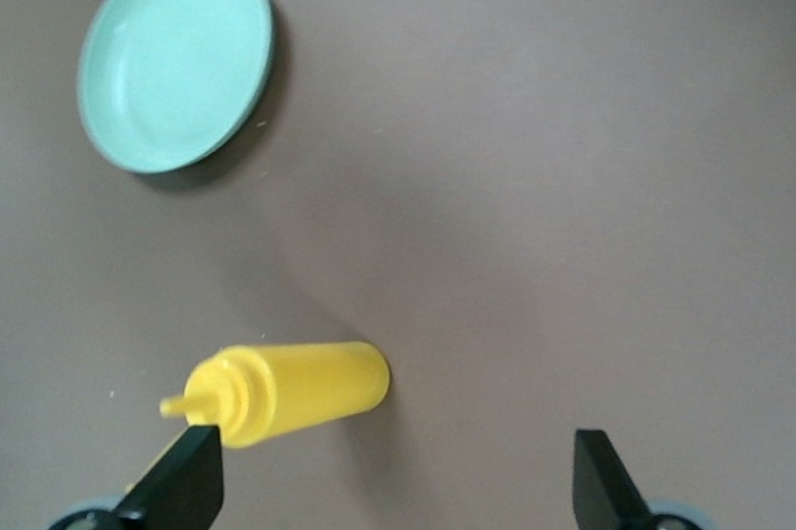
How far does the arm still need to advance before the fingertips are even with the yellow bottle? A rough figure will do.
approx. 5 inches
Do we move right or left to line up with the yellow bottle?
left
